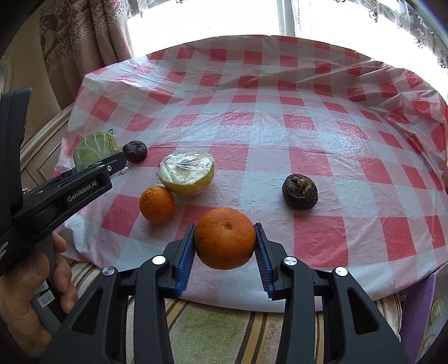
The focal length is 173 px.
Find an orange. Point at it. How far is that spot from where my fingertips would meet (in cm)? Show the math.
Where the fingertips would meet: at (226, 233), depth ≈ 12.9 cm
Orange: at (225, 238), depth ≈ 9.4 cm
Forward = object depth - fingertip depth = 9.4 - 12.9 = -3.5 cm
Right of the fingertips ≈ -0.1 cm
Down from the fingertips ≈ -0.7 cm
Distance = √(forward² + right² + down²) = √((-3.5)² + (-0.1)² + (-0.7)²) = 3.6 cm
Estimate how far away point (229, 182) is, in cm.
19.8
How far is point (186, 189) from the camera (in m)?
0.160
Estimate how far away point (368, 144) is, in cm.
22.1
